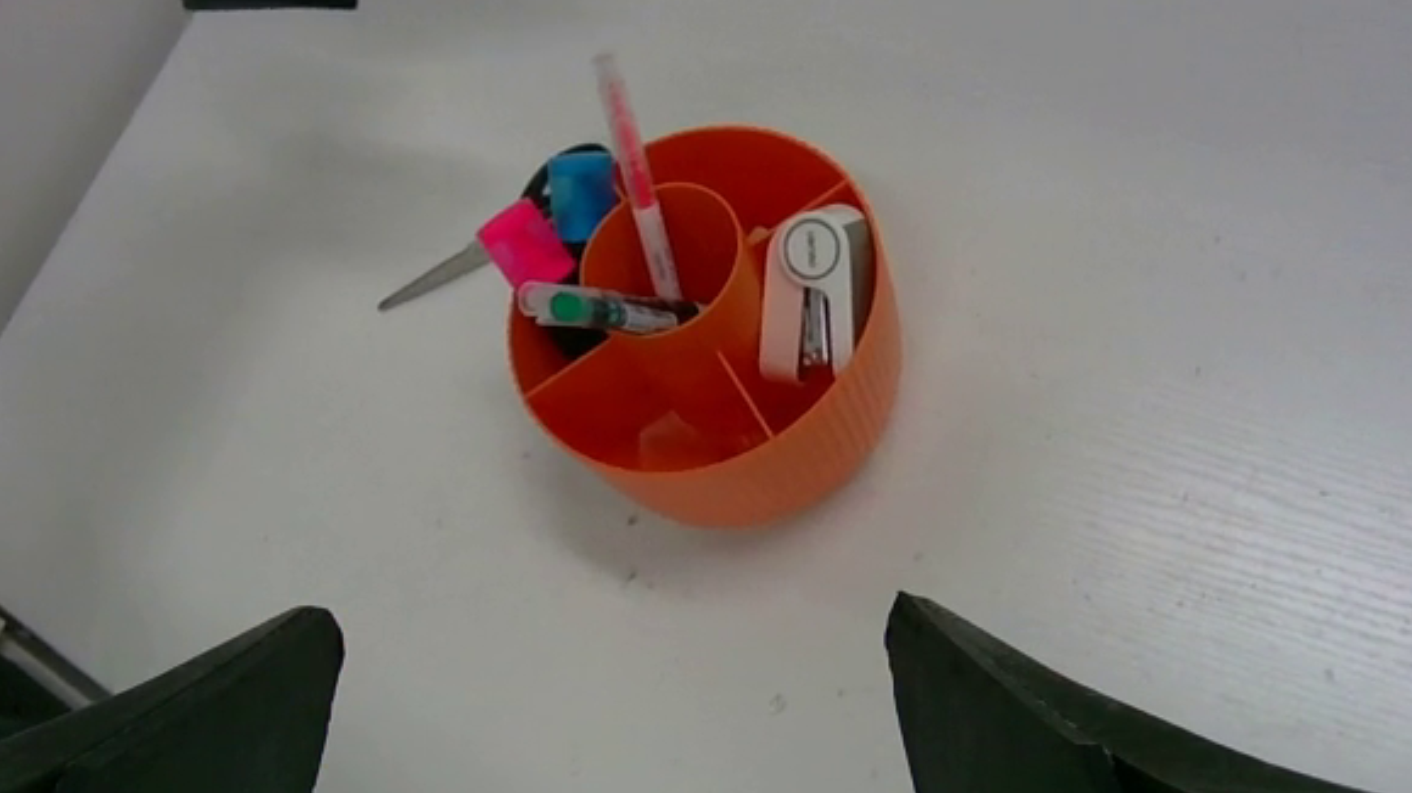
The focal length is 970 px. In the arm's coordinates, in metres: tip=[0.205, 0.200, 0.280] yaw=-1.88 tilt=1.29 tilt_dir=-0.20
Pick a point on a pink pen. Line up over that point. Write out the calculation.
Pink pen: at (617, 100)
Going straight down, the gripper lands at: (885, 787)
Gap right in the image ≈ -0.042 m
Gap up in the image ≈ 0.212 m
Image right, in the arm's axes = (cos(yaw), sin(yaw)) = (cos(-1.88), sin(-1.88)) = (-0.304, -0.953)
Image up, in the arm's axes = (-sin(yaw), cos(yaw)) = (0.953, -0.304)
Move = gap right * image right + gap up * image up = -0.042 * (-0.304, -0.953) + 0.212 * (0.953, -0.304) = (0.215, -0.024) m
New position = tip + move = (0.205, 0.200) + (0.215, -0.024) = (0.420, 0.176) m
Length of the move = sqrt(0.215^2 + (-0.024)^2) = 0.216 m
Lined up before moving (within 0.02 m)? 0.216 >= 0.02, so no
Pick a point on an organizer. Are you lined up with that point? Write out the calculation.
Organizer: at (670, 412)
Going straight down, the gripper lands at: (885, 787)
Gap right in the image ≈ -0.061 m
Gap up in the image ≈ 0.144 m
Image right, in the arm's axes = (cos(yaw), sin(yaw)) = (cos(-1.88), sin(-1.88)) = (-0.304, -0.953)
Image up, in the arm's axes = (-sin(yaw), cos(yaw)) = (0.953, -0.304)
Move = gap right * image right + gap up * image up = -0.061 * (-0.304, -0.953) + 0.144 * (0.953, -0.304) = (0.156, 0.014) m
New position = tip + move = (0.205, 0.200) + (0.156, 0.014) = (0.361, 0.214) m
Length of the move = sqrt(0.156^2 + 0.014^2) = 0.157 m
Lined up (within 0.02 m)? 0.157 >= 0.02, so no
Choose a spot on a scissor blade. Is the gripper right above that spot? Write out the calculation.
Scissor blade: at (441, 273)
Going straight down, the gripper lands at: (885, 787)
Gap right in the image ≈ -0.212 m
Gap up in the image ≈ 0.286 m
Image right, in the arm's axes = (cos(yaw), sin(yaw)) = (cos(-1.88), sin(-1.88)) = (-0.304, -0.953)
Image up, in the arm's axes = (-sin(yaw), cos(yaw)) = (0.953, -0.304)
Move = gap right * image right + gap up * image up = -0.212 * (-0.304, -0.953) + 0.286 * (0.953, -0.304) = (0.337, 0.115) m
New position = tip + move = (0.205, 0.200) + (0.337, 0.115) = (0.542, 0.315) m
Length of the move = sqrt(0.337^2 + 0.115^2) = 0.356 m
Lined up (within 0.02 m)? 0.356 >= 0.02, so no
